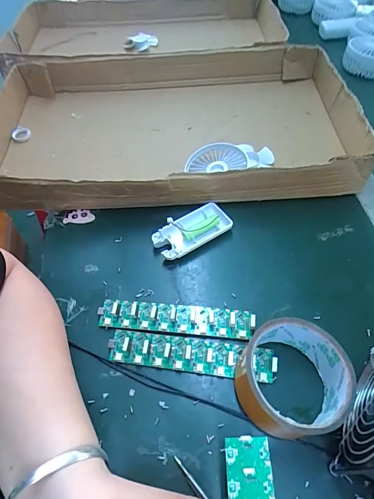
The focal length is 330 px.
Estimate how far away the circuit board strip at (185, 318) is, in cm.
33.8
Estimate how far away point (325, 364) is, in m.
0.26
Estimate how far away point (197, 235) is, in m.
0.39
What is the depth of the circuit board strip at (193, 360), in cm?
31.5
